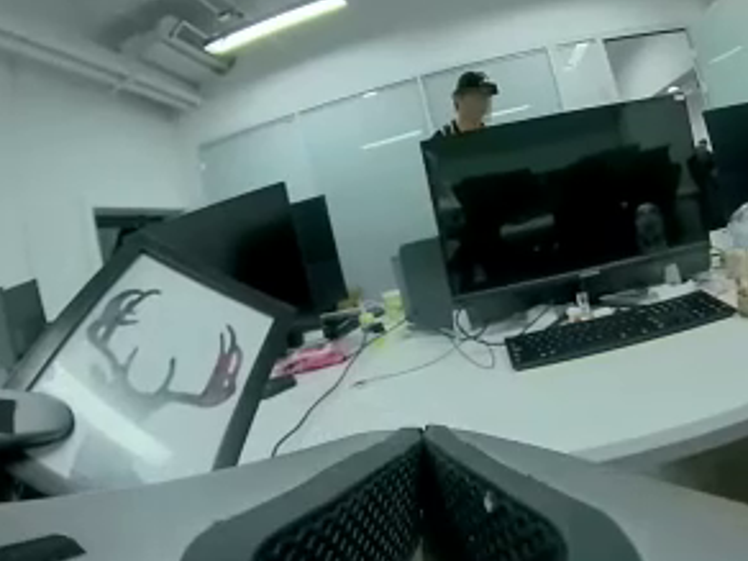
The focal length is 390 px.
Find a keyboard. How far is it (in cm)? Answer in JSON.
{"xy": [618, 329], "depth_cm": 65.1}
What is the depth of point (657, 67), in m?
2.952
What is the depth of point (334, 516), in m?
0.068
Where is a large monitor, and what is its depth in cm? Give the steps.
Position in the image: (562, 198)
Endpoints: (553, 117), (578, 279)
Size in pixels = sqrt((578 - 553)^2 + (279 - 117)^2) = 164 px
Real size ≈ 34.5 cm
Distance from the camera = focal length * real size / size in pixels = 390 * 34.5 / 164 = 82.0 cm
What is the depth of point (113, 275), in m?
0.238
